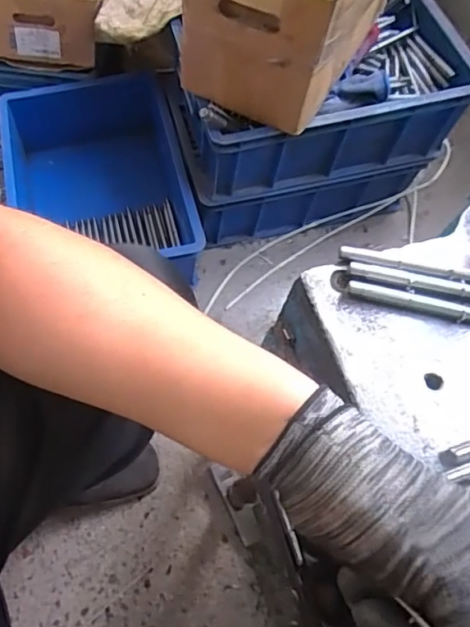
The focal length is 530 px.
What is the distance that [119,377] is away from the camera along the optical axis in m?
0.309

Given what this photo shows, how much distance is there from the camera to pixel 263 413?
0.949 ft

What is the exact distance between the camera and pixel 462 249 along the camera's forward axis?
50.2 centimetres

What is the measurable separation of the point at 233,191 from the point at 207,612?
60.7cm

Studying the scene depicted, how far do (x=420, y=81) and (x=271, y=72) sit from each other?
0.313m

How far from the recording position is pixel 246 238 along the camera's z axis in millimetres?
977

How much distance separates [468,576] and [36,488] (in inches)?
12.31

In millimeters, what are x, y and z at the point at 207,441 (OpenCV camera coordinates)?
(-19, 72, 308)

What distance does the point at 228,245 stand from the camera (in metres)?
0.973

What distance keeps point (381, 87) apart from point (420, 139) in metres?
0.130

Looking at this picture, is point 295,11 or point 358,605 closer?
point 358,605

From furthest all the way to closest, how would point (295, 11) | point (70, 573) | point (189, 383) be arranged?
point (70, 573) → point (295, 11) → point (189, 383)

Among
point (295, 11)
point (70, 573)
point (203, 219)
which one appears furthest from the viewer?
point (203, 219)

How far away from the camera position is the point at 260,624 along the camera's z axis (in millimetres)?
749

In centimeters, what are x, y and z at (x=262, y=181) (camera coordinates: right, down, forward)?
(3.4, -20.5, 83.7)

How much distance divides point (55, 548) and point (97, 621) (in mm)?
110

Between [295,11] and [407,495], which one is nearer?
[407,495]

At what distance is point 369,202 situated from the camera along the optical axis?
959 millimetres

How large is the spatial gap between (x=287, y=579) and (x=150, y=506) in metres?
0.210

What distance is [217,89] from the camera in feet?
2.433

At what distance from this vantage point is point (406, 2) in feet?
2.938

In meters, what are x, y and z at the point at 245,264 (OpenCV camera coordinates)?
(0.008, -0.090, 0.970)
